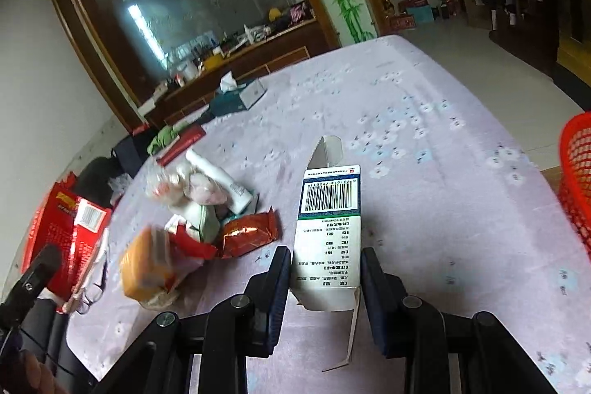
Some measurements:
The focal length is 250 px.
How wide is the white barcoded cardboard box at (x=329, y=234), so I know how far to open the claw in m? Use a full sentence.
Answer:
The real width of the white barcoded cardboard box at (x=329, y=234) is roughly 0.033 meters.
